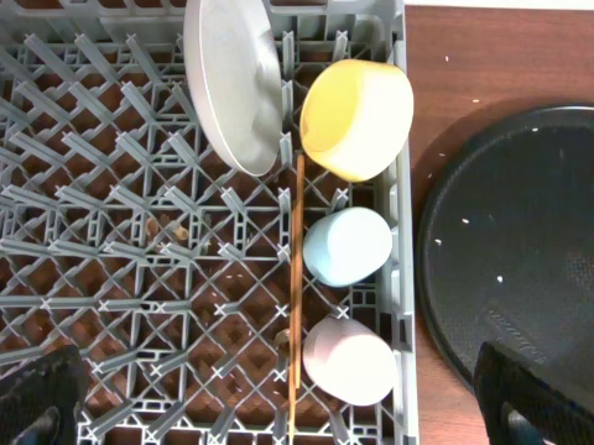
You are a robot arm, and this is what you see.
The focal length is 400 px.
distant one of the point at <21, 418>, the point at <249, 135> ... the point at <249, 135>
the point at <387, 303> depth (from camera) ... 384 millimeters
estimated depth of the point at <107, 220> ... 450 millimeters
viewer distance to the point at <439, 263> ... 442 millimeters
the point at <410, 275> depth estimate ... 345 millimeters
